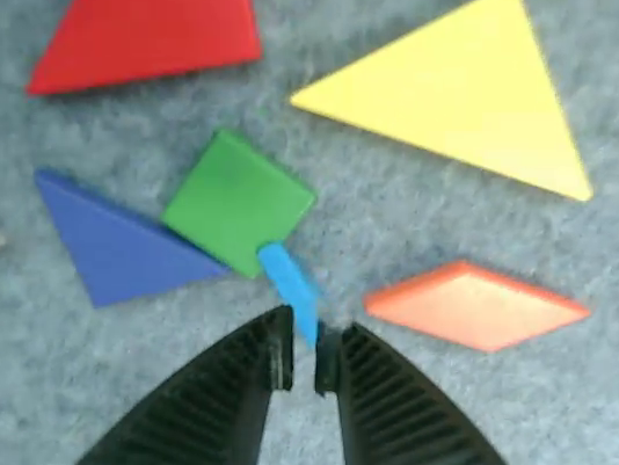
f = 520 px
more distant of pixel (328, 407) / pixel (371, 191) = pixel (328, 407)
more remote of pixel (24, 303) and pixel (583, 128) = pixel (24, 303)
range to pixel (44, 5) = 153 mm
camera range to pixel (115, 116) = 163 mm
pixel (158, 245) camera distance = 166 mm
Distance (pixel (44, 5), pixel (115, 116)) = 36 mm
